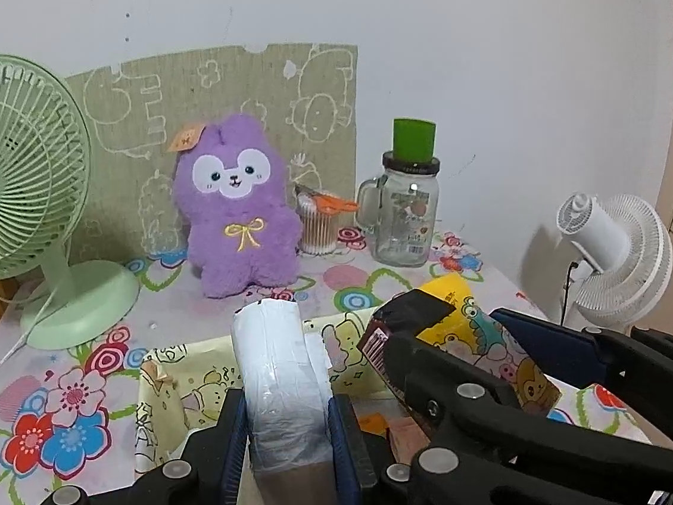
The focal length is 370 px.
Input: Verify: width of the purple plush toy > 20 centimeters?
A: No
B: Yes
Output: A
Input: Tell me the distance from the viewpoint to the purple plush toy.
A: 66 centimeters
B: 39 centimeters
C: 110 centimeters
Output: B
